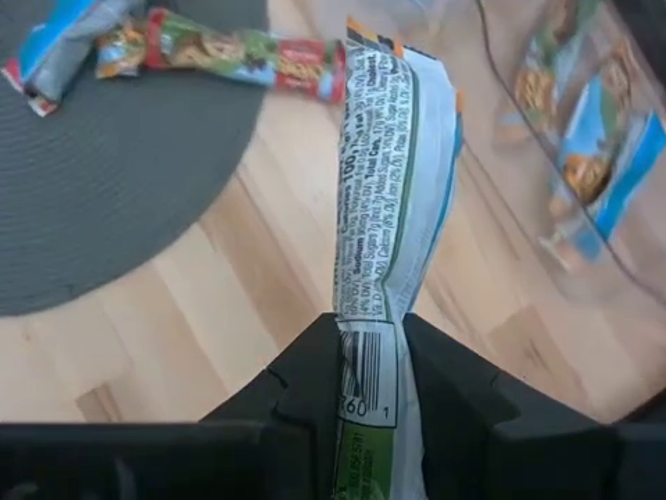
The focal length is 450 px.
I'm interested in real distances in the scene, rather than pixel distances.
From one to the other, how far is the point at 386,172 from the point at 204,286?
235 mm

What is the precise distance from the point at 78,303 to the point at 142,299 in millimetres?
41

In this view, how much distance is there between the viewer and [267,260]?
312 mm

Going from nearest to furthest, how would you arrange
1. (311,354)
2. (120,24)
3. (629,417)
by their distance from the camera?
1. (311,354)
2. (120,24)
3. (629,417)

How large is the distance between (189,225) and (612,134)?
0.994 ft

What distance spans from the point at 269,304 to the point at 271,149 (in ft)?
0.356

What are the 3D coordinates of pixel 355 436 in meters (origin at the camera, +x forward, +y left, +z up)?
(0.088, -0.004, -0.036)

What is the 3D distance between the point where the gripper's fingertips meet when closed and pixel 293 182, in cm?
22.2

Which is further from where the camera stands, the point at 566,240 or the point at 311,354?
the point at 566,240

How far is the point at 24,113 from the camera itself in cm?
30.0

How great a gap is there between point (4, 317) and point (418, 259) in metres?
0.305

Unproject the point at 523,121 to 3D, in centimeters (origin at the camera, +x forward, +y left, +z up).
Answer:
(31.7, -13.3, 8.9)

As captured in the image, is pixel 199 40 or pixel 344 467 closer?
pixel 344 467

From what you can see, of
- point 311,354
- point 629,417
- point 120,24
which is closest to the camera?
point 311,354

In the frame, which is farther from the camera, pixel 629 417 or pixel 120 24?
pixel 629 417

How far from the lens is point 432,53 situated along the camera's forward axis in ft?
1.102

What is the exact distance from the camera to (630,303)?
341 mm

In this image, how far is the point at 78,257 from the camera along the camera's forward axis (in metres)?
0.297

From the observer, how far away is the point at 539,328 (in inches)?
12.98

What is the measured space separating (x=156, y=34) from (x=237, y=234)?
14.1cm

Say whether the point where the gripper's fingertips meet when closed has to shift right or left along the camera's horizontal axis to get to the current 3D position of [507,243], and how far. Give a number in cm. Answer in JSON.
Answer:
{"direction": "right", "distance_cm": 11.8}

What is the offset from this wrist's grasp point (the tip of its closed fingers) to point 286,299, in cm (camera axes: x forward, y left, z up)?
(20.2, 4.1, -1.5)

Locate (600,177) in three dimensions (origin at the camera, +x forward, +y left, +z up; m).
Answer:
(0.318, -0.187, 0.051)

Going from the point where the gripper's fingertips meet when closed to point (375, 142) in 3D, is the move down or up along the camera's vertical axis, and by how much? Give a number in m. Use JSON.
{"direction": "up", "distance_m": 0.042}

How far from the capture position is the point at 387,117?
0.098 m

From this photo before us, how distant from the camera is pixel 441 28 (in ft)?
1.109

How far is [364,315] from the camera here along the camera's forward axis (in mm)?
93
